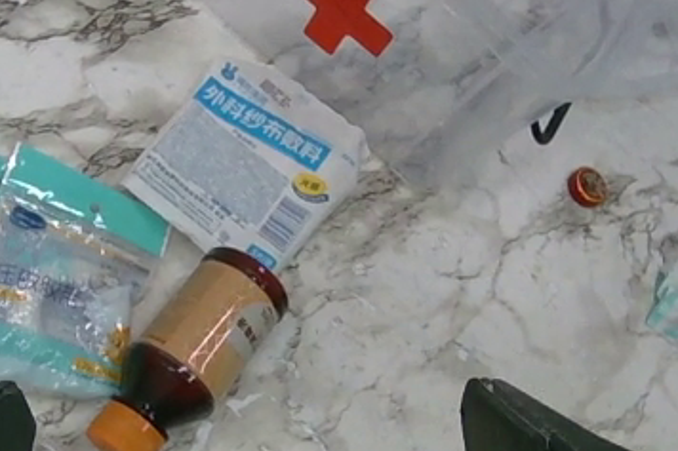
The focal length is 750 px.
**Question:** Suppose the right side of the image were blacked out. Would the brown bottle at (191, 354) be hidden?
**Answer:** no

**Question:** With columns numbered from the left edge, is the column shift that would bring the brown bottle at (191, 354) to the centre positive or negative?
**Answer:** positive

